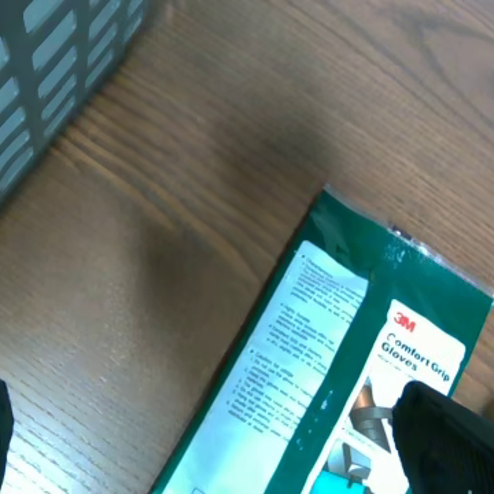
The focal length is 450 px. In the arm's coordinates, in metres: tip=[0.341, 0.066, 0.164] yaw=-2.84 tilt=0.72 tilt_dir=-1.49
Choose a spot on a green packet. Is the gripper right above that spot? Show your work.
Green packet: pixel (367, 317)
Going straight down, the gripper lands at: (140, 376)
Gap right in the image ≈ 0.139 m
Gap up in the image ≈ 0.036 m
Image right, in the arm's axes = (cos(yaw), sin(yaw)) = (cos(-2.84), sin(-2.84)) = (-0.955, -0.297)
Image up, in the arm's axes = (-sin(yaw), cos(yaw)) = (0.297, -0.955)
Move = gap right * image right + gap up * image up = 0.139 * (-0.955, -0.297) + 0.036 * (0.297, -0.955) = (-0.122, -0.076) m
Target = tip + move = (0.341, 0.066) + (-0.122, -0.076) = (0.219, -0.010) m
Length of the move = sqrt((-0.122)^2 + (-0.076)^2) = 0.144 m
Lined up (within 0.02 m)? 0.144 >= 0.02, so no
